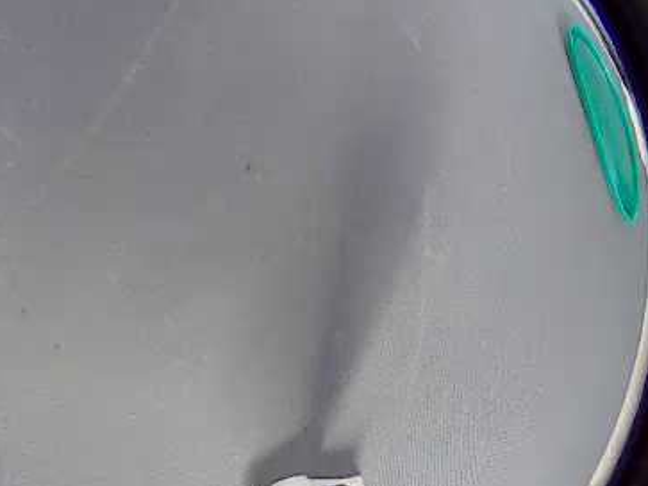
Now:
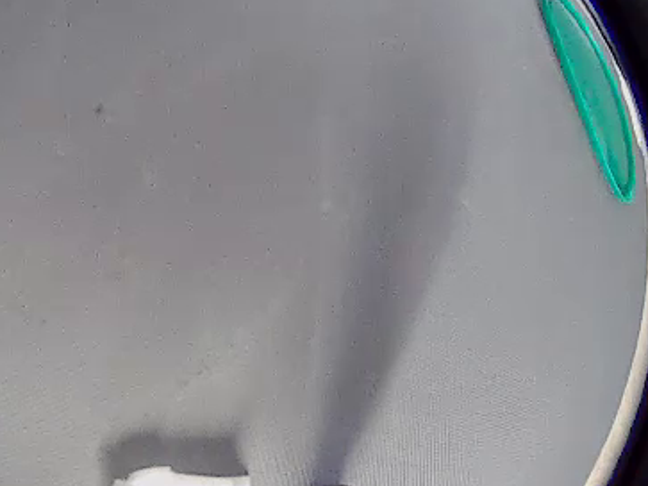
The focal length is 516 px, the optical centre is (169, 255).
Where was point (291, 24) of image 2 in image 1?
[396, 90]
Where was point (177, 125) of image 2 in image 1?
[316, 185]
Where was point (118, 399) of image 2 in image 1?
[264, 424]
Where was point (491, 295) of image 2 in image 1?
[533, 315]
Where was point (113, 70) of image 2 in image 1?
[257, 130]
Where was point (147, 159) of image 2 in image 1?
[292, 215]
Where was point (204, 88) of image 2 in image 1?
[335, 151]
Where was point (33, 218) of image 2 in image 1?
[191, 269]
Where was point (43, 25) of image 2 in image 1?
[183, 77]
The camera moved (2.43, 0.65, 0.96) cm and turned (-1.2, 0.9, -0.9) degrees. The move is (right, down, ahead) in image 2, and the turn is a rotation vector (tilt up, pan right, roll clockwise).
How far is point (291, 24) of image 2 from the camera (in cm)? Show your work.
Match in image 1: (396, 90)
Lens distortion: too large to triangulate
Depth ≈ 8.0 cm
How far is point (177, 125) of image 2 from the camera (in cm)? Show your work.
Match in image 1: (316, 185)
Lens distortion: too large to triangulate
Depth ≈ 8.0 cm
